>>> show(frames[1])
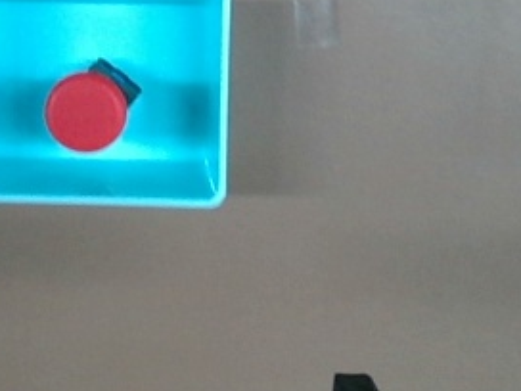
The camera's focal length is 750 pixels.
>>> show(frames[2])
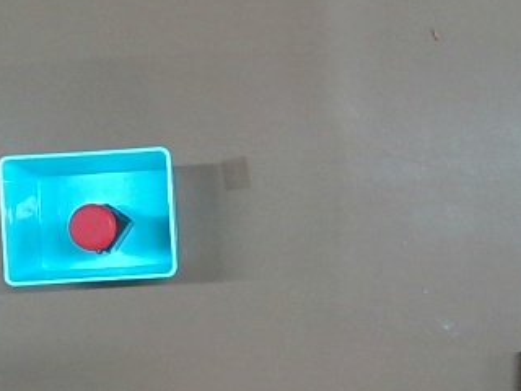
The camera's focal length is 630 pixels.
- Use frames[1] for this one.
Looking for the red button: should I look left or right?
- left
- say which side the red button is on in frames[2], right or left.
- left
